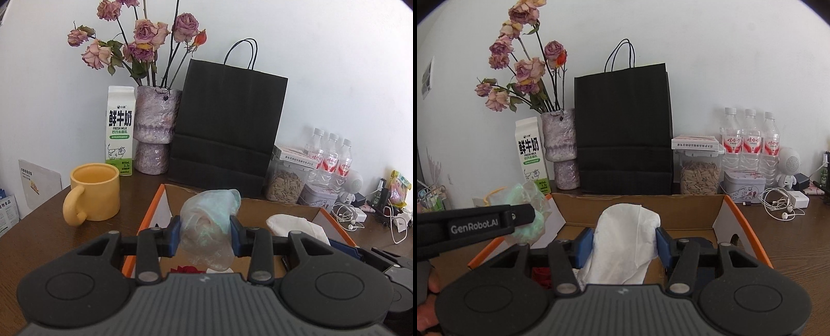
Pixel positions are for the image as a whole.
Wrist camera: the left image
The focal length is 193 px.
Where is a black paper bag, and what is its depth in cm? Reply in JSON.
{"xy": [227, 124], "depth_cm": 46.7}
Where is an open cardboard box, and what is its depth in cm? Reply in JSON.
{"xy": [258, 204], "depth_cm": 34.4}
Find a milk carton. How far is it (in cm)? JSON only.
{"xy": [120, 132], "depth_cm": 44.2}
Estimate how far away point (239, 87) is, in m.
0.438
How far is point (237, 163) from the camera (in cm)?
49.1
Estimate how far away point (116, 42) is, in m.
0.384
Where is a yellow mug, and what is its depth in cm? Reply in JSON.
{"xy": [94, 195], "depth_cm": 27.9}
